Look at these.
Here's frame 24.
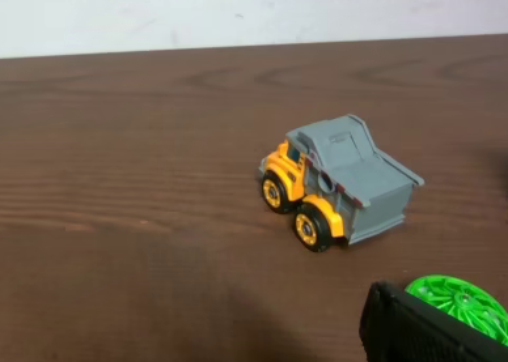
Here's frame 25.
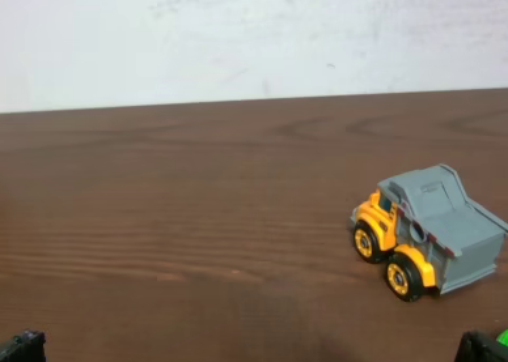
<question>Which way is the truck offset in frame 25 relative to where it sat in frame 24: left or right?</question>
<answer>Right.</answer>
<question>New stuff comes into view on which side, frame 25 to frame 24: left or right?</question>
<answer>Right.</answer>
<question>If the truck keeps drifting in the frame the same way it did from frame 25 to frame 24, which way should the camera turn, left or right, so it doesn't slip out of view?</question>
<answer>Left.</answer>
